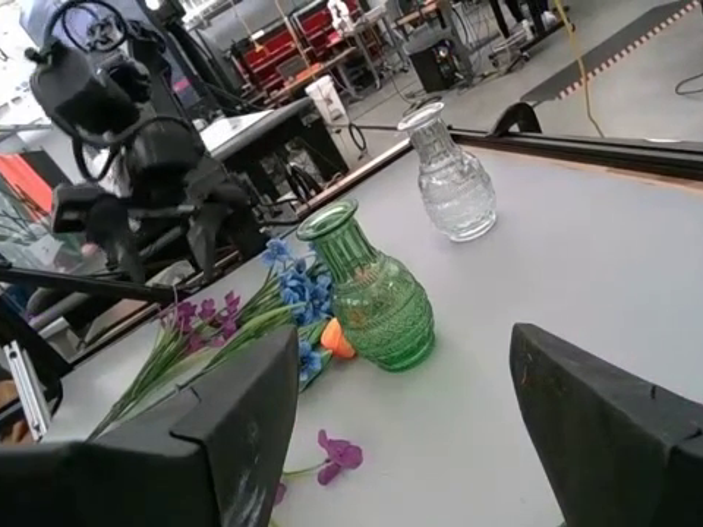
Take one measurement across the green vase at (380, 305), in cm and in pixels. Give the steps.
Physical size ≈ 13.5 cm
Edge pixels: (333, 204), (409, 366)
Apparent size = sqrt((409 - 333)^2 + (366 - 204)^2) = 179 px
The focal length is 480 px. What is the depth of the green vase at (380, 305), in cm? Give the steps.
Depth = focal length * physical size / apparent size = 480 * 13.5 / 179 = 36.2 cm
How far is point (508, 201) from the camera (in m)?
0.517
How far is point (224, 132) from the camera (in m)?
1.379
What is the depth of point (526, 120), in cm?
67.4
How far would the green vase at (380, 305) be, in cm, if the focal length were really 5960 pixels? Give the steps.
Depth = focal length * physical size / apparent size = 5960 * 13.5 / 179 = 449.5 cm
